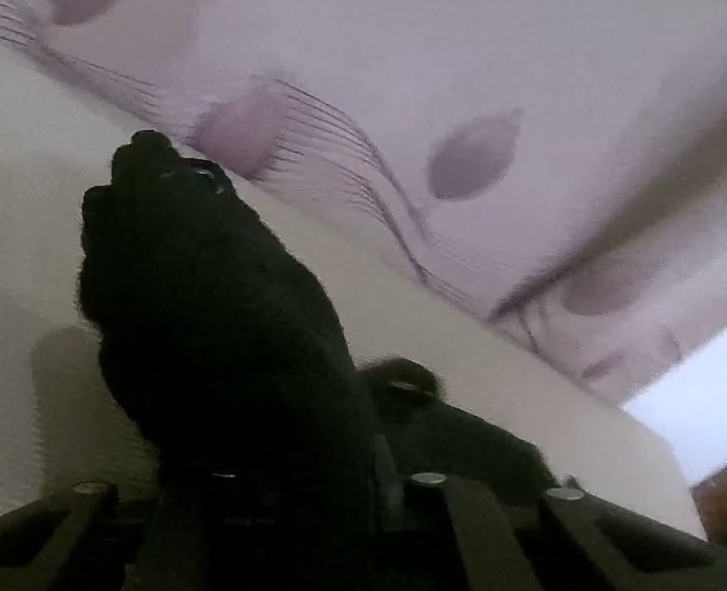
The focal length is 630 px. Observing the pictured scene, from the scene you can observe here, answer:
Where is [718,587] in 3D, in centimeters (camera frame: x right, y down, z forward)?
(4.3, 3.5, 6.2)

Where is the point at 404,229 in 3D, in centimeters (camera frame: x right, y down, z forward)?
(3.1, -5.0, 47.7)

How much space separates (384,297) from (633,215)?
0.723ft

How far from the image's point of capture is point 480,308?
1.802 ft

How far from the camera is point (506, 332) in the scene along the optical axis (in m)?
0.56

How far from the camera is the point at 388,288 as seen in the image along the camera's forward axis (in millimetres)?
462

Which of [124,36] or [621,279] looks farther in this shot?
[621,279]

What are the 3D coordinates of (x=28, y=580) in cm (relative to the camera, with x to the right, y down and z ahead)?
(-4.0, 3.4, 6.3)

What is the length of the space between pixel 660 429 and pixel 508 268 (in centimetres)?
42.2

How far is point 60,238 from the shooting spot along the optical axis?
0.27 metres

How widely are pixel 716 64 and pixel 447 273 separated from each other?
0.28 m

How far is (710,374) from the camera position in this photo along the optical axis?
0.69 m

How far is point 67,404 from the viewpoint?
0.741 ft

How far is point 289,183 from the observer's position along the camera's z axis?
1.422 feet

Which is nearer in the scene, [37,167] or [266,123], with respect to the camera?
[37,167]

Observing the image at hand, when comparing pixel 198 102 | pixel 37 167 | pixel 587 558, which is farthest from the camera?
pixel 198 102

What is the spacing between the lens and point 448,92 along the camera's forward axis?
393mm

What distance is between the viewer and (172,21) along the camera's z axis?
12.69 inches

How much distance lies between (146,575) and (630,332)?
1.897 ft

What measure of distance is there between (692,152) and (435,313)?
0.800 feet

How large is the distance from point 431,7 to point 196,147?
0.575 ft

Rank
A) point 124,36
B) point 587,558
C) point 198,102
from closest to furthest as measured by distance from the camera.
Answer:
point 587,558 < point 124,36 < point 198,102

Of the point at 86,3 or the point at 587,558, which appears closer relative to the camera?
the point at 587,558
